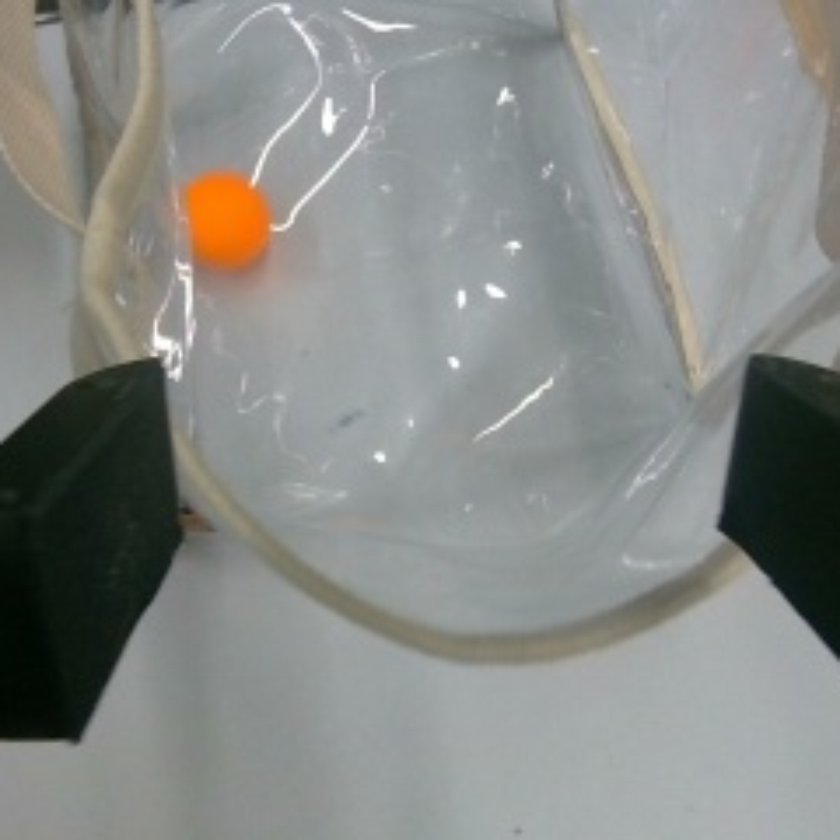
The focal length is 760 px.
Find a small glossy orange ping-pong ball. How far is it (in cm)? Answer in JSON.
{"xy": [222, 197], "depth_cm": 32.3}
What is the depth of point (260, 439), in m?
0.331
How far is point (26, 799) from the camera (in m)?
0.300
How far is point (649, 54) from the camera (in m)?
0.367
